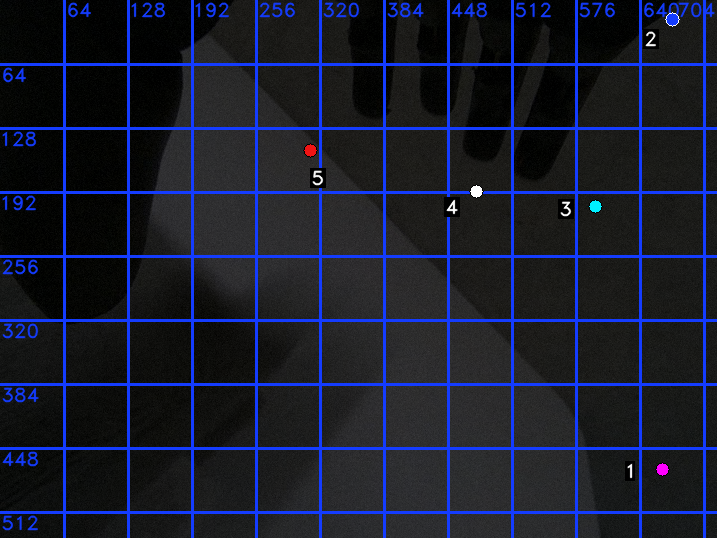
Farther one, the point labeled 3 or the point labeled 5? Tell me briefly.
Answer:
The point labeled 5 is the farther one.
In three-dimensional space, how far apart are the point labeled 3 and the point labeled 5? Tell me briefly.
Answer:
approx 33.2 cm
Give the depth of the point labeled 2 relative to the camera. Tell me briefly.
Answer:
Estimated at 41.5 cm.
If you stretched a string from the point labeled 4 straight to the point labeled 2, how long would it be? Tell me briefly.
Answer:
About 23.9 cm apart.
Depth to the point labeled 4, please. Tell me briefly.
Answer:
Looks like 51.7 cm.
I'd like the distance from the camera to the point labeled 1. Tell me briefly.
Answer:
Looks like 50.8 cm.
